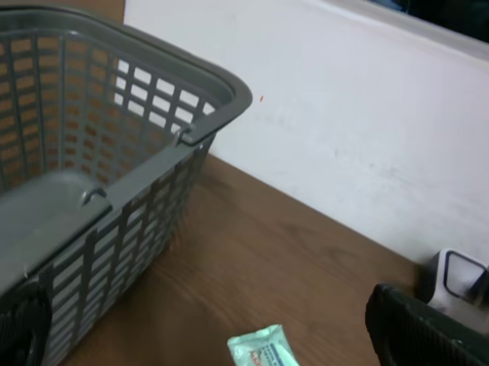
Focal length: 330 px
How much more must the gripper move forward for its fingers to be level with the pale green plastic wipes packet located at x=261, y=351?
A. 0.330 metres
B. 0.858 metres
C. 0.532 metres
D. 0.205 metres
D.
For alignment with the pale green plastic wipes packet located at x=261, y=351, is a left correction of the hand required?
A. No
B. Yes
A.
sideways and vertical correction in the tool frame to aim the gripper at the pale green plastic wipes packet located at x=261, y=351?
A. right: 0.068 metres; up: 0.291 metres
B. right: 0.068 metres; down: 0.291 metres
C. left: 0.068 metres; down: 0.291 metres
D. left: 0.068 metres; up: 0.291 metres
B.
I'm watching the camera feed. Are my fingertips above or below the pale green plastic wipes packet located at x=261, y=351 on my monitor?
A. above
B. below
A.
